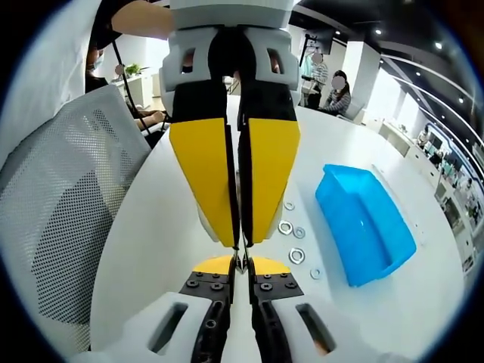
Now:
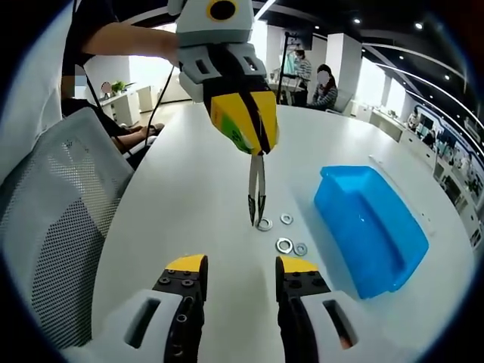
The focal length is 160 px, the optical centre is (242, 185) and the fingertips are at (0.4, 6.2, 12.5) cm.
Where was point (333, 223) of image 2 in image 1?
[330, 215]
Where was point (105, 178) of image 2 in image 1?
[121, 154]
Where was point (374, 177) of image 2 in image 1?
[373, 181]
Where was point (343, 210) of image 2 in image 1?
[341, 205]
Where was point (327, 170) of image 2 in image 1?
[329, 167]
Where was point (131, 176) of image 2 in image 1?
[147, 156]
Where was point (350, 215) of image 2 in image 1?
[346, 211]
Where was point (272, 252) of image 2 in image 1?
[275, 231]
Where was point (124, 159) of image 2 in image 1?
[142, 136]
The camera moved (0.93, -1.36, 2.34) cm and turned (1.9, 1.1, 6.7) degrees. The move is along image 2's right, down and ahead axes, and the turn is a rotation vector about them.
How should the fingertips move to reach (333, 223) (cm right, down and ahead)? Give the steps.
In image 1: (330, 215)
Lens distortion: too large to triangulate
Depth ~ 16.4 cm
Right of the camera ~ 10.8 cm
Down from the camera ~ 4.5 cm
From the fingertips = (right, down, depth) - fingertips = (10.8, 4.5, 16.4) - (0.4, 6.2, 12.5) = (10.4, -1.7, 3.9) cm
Is that point where the fingertips would close? no
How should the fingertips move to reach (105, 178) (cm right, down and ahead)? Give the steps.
In image 1: (121, 154)
Lens distortion: too large to triangulate
Depth ~ 18.1 cm
Right of the camera ~ -21.4 cm
Down from the camera ~ -1.0 cm
From the fingertips = (right, down, depth) - fingertips = (-21.4, -1.0, 18.1) - (0.4, 6.2, 12.5) = (-21.8, -7.2, 5.6) cm
Is that point where the fingertips would close? no
